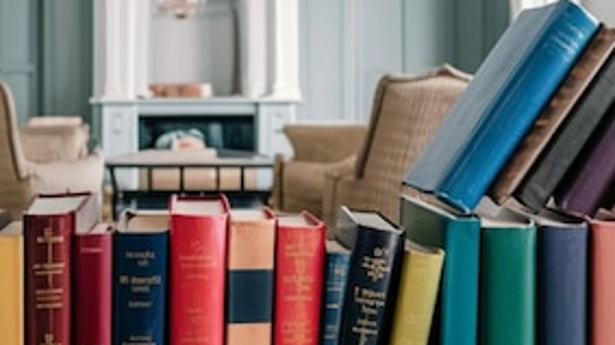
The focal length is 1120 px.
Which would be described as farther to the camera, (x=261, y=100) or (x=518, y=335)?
(x=261, y=100)

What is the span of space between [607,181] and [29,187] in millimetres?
2847

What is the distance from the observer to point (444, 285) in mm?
1106

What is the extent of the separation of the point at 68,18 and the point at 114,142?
0.98 metres

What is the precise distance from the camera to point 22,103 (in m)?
7.71

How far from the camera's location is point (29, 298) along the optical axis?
1.08 meters

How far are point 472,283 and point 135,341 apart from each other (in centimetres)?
33

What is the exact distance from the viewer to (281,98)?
7.55 metres

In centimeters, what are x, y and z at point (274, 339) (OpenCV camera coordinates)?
(-3, 16, 111)

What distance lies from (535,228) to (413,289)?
0.13m

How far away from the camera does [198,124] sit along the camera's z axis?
25.2 feet

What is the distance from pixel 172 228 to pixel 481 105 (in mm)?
367

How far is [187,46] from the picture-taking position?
7.80 m

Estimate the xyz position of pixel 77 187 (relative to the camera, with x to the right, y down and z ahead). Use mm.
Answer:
(-874, 59, 4223)

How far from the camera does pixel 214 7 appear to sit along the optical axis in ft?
25.4

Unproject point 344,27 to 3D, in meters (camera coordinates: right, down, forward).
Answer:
(0.26, -1.02, 7.87)

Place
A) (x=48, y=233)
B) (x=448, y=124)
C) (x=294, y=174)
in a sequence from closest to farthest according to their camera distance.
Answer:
(x=48, y=233) → (x=448, y=124) → (x=294, y=174)

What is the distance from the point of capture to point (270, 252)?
1.10 metres

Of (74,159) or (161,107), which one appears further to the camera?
(161,107)

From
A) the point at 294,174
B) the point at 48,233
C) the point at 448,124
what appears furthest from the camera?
the point at 294,174

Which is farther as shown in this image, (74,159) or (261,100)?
(261,100)

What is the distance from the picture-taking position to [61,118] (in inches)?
291

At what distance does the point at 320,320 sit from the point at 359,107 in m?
6.84
